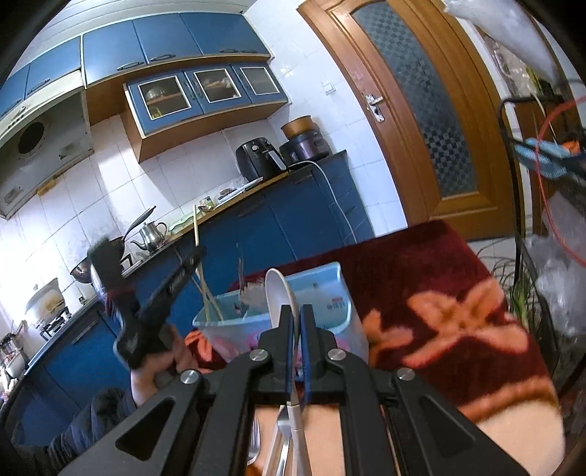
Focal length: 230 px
greater camera distance (the point at x=458, y=215, the point at x=229, y=215) ... the point at x=458, y=215
depth to the point at x=328, y=119 ... 52.9 inches
measured depth of the point at x=202, y=252 ... 11.2 inches
distance the point at x=202, y=252 to the point at x=328, y=119 ... 57.4 inches
more distant of the point at x=279, y=133 / the point at x=412, y=134 ... the point at x=279, y=133
